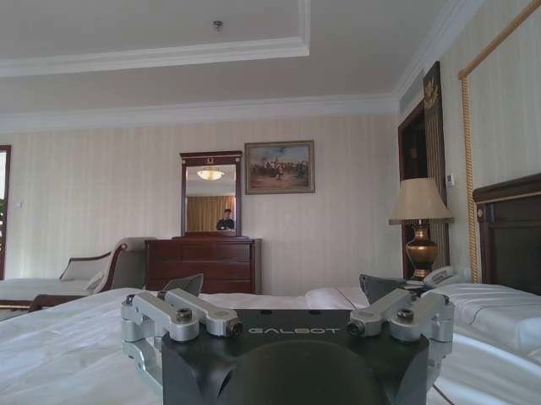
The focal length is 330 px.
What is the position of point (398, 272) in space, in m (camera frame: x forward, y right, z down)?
(3.572, 1.419, 0.731)

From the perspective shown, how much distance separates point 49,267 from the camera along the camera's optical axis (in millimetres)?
4031

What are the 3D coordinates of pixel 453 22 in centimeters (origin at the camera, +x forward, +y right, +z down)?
(228.5, 129.5, -127.1)

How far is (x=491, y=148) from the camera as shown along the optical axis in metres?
1.839

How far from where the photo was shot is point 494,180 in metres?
1.813

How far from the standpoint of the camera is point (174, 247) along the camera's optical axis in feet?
11.161

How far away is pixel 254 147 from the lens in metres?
3.864

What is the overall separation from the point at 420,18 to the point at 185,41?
1889 mm

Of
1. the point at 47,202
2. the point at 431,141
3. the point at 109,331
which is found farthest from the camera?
the point at 47,202

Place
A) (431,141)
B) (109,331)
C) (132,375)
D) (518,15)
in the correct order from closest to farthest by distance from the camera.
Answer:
1. (132,375)
2. (109,331)
3. (518,15)
4. (431,141)

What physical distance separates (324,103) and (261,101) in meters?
0.726

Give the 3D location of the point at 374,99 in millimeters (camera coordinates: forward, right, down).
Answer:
(3755, 1214, -1203)

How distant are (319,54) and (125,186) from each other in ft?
8.829

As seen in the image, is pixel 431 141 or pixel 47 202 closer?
pixel 431 141

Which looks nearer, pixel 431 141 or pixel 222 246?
pixel 431 141

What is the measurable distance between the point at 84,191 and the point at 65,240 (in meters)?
0.652

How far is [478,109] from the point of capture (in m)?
1.983

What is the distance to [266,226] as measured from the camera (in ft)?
12.418

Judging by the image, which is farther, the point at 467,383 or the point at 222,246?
the point at 222,246

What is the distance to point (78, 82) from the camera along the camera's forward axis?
331.7cm

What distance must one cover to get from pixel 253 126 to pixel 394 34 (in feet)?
5.888

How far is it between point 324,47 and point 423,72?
2.956 feet

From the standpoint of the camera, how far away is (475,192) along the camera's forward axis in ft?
6.164
